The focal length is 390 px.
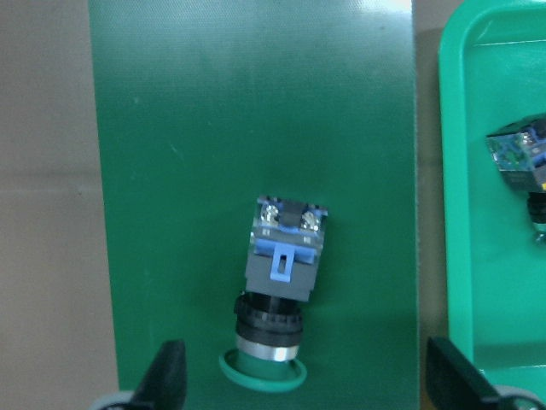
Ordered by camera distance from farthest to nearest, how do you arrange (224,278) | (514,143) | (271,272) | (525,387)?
(525,387), (514,143), (224,278), (271,272)

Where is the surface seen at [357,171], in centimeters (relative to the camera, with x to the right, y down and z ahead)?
(3.7, -1.5, 18.5)

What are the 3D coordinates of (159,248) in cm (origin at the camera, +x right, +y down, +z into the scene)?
(-5.6, 2.2, 18.6)

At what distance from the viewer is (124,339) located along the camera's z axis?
190 millimetres

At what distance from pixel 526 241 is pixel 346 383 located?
15.8 centimetres

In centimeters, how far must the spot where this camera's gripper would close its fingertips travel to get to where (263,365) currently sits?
2.4

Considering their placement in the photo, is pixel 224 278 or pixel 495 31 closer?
pixel 224 278

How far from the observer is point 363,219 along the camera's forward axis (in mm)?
187

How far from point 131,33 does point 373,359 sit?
0.191 metres

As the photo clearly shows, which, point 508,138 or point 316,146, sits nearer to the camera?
point 316,146

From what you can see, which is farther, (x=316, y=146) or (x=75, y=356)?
(x=75, y=356)

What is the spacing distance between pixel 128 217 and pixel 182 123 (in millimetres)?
51

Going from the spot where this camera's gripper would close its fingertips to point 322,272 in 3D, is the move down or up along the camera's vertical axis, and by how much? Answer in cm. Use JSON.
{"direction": "up", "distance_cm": 2.7}

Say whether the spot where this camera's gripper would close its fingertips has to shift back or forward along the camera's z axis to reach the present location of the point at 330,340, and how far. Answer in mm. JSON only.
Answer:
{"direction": "forward", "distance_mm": 33}

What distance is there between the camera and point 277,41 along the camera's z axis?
0.179 meters

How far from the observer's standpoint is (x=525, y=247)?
259 mm

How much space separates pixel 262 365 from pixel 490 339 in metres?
0.178

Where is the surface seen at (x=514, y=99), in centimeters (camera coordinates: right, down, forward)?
(15.1, -6.5, 25.0)

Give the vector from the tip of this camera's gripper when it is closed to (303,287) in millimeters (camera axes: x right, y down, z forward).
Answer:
(0, -24, 8)

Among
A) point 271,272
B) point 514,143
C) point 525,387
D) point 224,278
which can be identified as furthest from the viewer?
point 525,387

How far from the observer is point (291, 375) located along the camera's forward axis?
185 millimetres

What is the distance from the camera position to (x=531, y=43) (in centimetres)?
24.7

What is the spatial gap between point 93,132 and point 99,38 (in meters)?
0.090

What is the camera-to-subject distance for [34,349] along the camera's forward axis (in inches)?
10.49

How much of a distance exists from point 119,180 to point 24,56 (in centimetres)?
13.6

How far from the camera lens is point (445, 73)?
0.223 metres

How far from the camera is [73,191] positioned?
257mm
